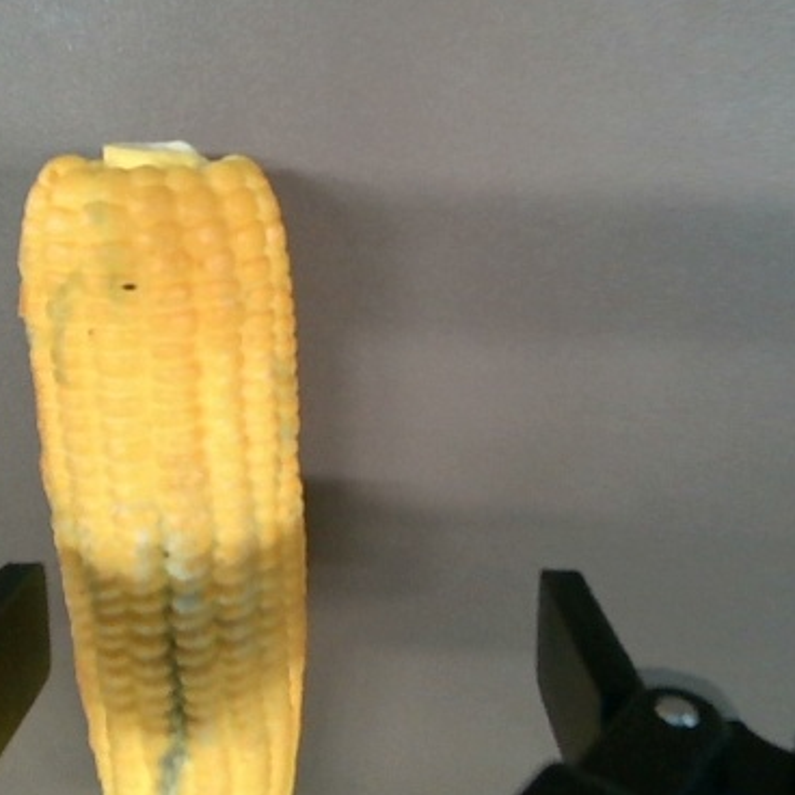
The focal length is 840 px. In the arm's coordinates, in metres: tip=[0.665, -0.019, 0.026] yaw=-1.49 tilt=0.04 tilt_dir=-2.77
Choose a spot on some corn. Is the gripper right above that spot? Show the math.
Corn: at (165, 478)
Going straight down, the gripper lands at: (300, 588)
Error right in the image ≈ -0.022 m
Error up in the image ≈ 0.030 m
Image right, in the arm's axes = (cos(yaw), sin(yaw)) = (cos(-1.49), sin(-1.49)) = (0.081, -0.997)
Image up, in the arm's axes = (-sin(yaw), cos(yaw)) = (0.997, 0.081)
Move = error right * image right + error up * image up = -0.022 * (0.081, -0.997) + 0.030 * (0.997, 0.081) = (0.028, 0.024) m
Goal = tip + move = (0.665, -0.019) + (0.028, 0.024) = (0.693, 0.005) m
Distance to move = sqrt(0.028^2 + 0.024^2) = 0.037 m
Lined up (within 0.02 m)? 0.037 >= 0.02, so no
